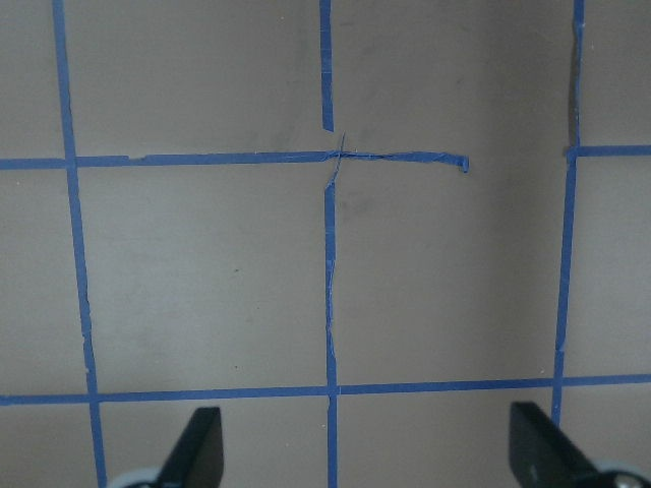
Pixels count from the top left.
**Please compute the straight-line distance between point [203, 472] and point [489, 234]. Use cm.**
40.3 centimeters.

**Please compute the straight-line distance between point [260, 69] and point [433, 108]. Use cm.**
16.7 centimeters.

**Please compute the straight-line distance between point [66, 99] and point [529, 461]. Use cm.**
47.1 centimeters.

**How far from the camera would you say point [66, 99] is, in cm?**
43.8 centimeters.

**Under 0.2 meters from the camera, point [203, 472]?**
Yes.

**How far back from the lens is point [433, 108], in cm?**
45.0 centimeters.

